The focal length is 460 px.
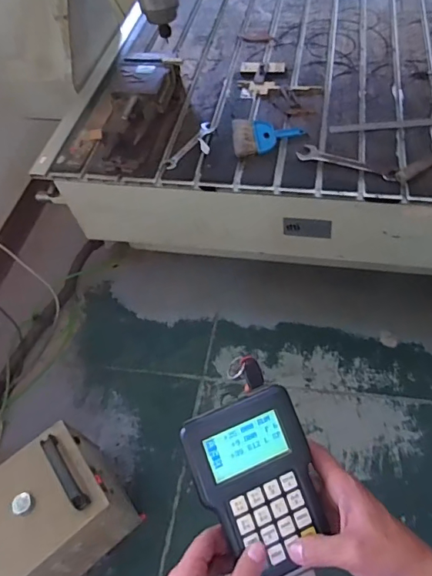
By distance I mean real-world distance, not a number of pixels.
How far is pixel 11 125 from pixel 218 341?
4.201ft

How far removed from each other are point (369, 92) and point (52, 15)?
0.944m

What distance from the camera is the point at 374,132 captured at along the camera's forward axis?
112.5 centimetres

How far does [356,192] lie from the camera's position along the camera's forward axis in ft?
3.385

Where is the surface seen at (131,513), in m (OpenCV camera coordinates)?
(-0.237, 0.641, 1.424)

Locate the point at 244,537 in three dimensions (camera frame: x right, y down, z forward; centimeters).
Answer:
(2.7, 21.4, 42.1)

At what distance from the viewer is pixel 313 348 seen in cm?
164.3

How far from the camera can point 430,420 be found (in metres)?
1.450

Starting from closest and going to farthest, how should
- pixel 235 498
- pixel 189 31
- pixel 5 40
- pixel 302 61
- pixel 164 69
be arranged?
pixel 235 498 < pixel 164 69 < pixel 302 61 < pixel 189 31 < pixel 5 40

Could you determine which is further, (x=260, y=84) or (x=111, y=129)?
(x=260, y=84)

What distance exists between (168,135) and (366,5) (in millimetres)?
898

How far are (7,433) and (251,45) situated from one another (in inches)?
60.32

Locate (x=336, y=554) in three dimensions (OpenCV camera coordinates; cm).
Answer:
(10.0, 21.7, 39.2)

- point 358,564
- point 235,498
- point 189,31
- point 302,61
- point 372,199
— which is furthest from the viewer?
point 189,31

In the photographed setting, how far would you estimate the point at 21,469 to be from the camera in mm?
1219

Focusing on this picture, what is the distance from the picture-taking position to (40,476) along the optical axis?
3.957ft

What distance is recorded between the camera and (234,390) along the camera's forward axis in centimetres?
162.4

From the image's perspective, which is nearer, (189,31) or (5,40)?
(189,31)

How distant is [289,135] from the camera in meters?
1.144

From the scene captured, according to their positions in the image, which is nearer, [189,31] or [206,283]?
[189,31]

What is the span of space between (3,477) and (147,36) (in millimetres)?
1340

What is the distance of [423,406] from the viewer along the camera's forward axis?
147.3cm

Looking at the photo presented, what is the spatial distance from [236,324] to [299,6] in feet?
3.856
